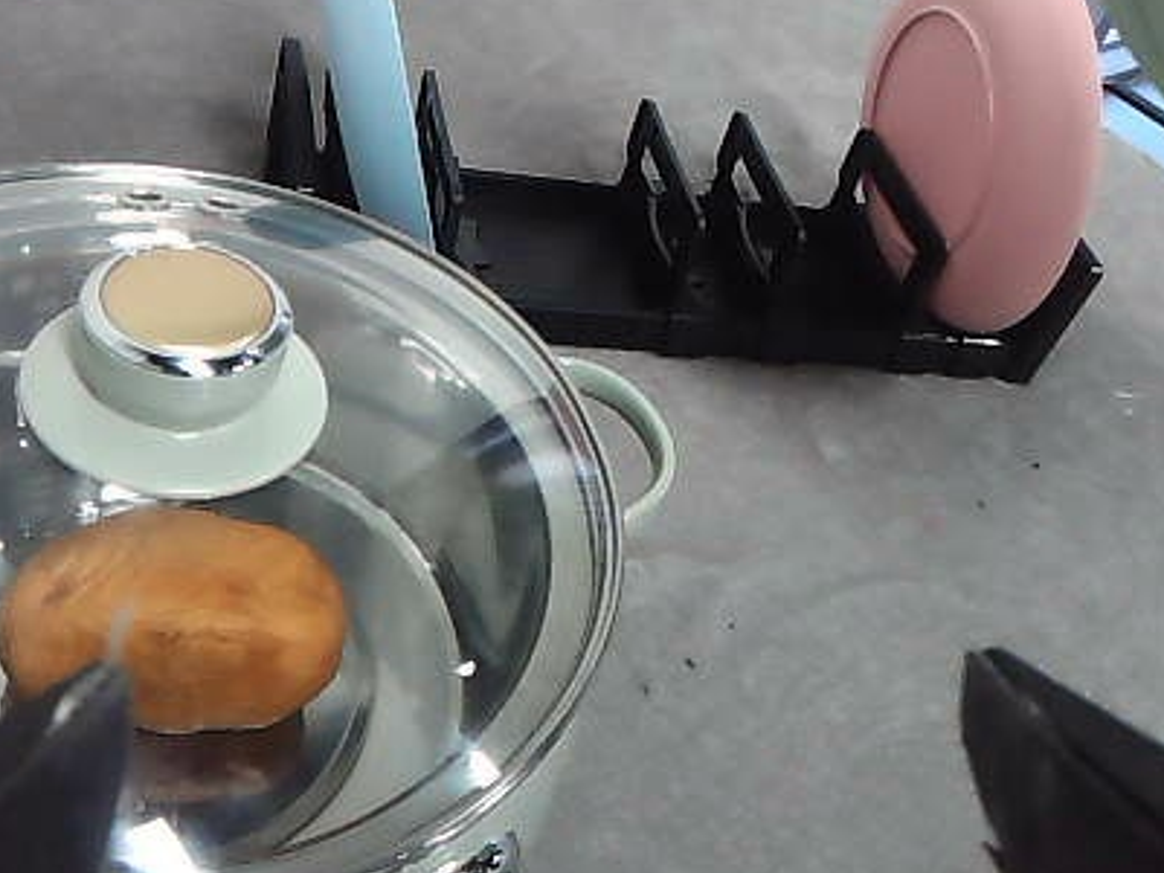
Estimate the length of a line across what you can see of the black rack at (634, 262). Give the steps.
Real size ≈ 10.7 cm
Edge pixels: (736, 355), (764, 148)
Apparent size = √((764 − 736)² + (355 − 148)²) = 209 px
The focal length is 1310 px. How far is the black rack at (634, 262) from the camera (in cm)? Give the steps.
Distance = focal length × real size ÷ apparent size = 1310 × 10.7 ÷ 209 = 67.1 cm
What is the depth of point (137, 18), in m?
0.747
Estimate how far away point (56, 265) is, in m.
0.396
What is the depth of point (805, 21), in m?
0.984
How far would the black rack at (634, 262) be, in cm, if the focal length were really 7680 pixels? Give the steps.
Distance = focal length × real size ÷ apparent size = 7680 × 10.7 ÷ 209 = 393.2 cm
